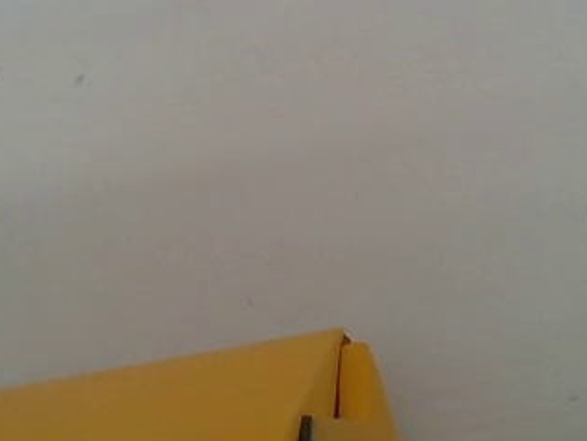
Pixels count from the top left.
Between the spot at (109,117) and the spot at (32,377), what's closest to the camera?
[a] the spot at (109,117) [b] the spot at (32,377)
[b]
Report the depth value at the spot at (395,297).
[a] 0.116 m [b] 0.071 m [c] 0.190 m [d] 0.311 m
[c]
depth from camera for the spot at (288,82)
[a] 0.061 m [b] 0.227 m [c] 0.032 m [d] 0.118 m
[b]
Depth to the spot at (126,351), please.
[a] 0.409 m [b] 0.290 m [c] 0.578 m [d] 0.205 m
[d]
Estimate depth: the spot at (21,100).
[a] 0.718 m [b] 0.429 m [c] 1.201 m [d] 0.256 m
[d]
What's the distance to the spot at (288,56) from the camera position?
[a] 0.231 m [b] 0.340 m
[a]
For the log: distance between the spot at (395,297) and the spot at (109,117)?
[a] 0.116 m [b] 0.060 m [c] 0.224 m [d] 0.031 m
[a]
